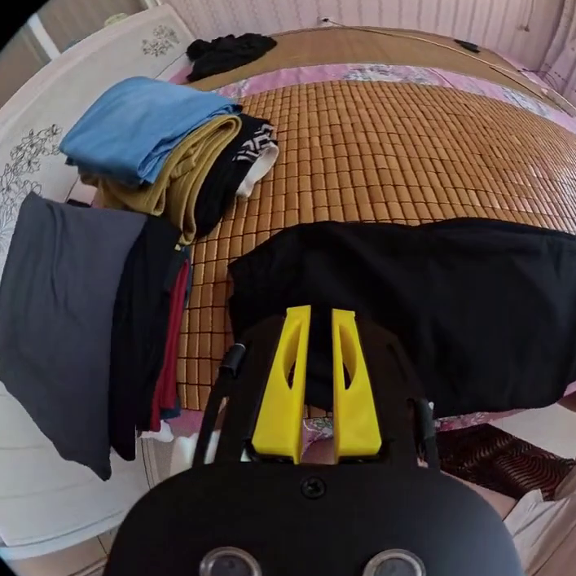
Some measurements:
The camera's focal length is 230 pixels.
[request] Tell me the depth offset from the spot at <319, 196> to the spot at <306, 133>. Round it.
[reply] The depth gap between the spot at <319, 196> and the farther spot at <306, 133> is 3 inches.
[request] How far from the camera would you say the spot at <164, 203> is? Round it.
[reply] The camera is separated from the spot at <164, 203> by 13 inches.
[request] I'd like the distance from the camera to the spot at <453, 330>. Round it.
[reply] From the lens, the spot at <453, 330> is about 9 inches away.
